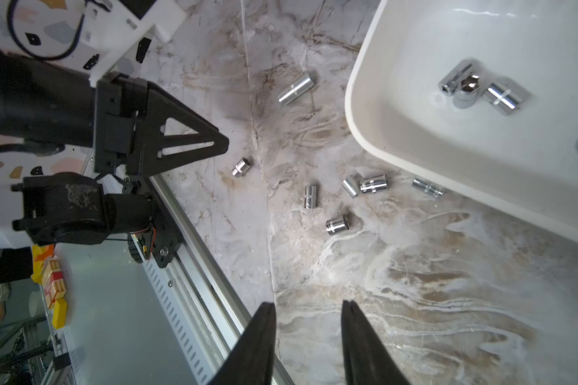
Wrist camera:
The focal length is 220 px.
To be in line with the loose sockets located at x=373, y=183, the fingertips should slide 0.061m right.
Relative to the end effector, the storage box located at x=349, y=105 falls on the right.
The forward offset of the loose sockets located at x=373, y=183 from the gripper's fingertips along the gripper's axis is 0.134m.
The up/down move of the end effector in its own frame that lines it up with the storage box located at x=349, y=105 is 0.064m up.
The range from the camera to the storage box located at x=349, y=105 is 0.179m.
